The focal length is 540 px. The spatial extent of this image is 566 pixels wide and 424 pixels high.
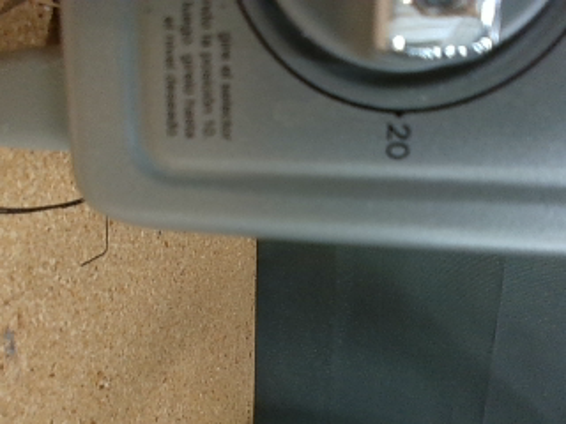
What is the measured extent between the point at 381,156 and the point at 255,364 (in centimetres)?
43.7

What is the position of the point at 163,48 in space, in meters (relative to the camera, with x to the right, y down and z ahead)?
(-0.016, -0.020, 0.066)

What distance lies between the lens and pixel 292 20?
6.3cm

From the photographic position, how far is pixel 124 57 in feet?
0.222

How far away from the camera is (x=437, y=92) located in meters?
0.064

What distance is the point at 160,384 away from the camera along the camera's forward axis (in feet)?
0.922

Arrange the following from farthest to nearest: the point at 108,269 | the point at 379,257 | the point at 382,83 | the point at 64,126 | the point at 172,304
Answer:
the point at 379,257, the point at 172,304, the point at 108,269, the point at 64,126, the point at 382,83

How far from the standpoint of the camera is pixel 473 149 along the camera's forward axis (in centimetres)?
6.4

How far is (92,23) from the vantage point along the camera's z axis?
0.068 m

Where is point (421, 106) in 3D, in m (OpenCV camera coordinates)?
(0.015, -0.012, 0.064)

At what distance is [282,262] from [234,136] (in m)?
0.386

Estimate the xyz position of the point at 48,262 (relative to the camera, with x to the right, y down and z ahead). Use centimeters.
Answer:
(-8.2, 1.8, 18.5)

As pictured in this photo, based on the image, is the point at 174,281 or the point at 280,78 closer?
the point at 280,78

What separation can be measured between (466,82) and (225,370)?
0.357m

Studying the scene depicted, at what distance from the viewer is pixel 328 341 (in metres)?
0.458

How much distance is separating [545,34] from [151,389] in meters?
0.256

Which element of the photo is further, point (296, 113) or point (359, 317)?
point (359, 317)

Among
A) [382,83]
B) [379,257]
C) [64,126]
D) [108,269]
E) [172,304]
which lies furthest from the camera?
[379,257]

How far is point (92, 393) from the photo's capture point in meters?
0.218

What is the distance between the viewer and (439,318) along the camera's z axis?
0.431 m

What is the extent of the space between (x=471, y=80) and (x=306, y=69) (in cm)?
1.9

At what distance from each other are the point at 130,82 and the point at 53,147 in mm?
28

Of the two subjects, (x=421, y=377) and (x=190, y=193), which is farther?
(x=421, y=377)
